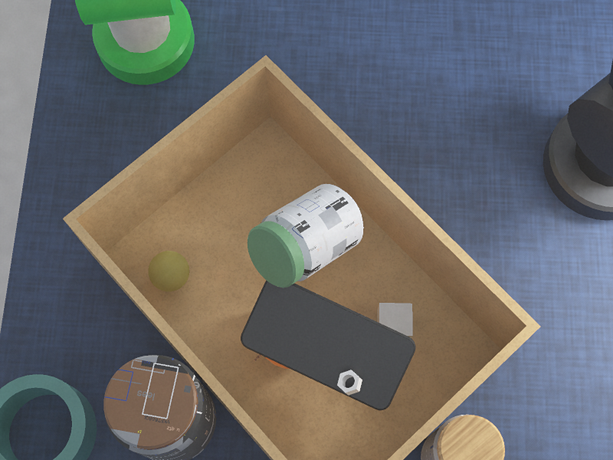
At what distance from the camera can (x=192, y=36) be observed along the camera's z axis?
1.047m

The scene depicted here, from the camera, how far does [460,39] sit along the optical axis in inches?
41.86

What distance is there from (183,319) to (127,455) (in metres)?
0.148

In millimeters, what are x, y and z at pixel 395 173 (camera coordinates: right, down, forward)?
(99, -63, 1011)

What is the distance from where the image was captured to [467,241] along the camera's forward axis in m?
0.986

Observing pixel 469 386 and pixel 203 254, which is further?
pixel 203 254

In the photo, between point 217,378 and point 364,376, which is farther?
point 217,378

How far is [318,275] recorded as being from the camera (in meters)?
0.972

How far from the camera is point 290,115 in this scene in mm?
966

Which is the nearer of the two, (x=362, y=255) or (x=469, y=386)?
(x=469, y=386)

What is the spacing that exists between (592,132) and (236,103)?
0.355 m

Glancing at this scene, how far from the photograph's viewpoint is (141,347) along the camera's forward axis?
95.2cm

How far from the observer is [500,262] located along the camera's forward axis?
97.8 cm

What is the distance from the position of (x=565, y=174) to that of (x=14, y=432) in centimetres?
63.4

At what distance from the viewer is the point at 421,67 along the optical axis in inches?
41.42

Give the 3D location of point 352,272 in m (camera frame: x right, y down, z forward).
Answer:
(0.049, 0.045, 0.973)

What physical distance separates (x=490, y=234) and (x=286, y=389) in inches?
10.89
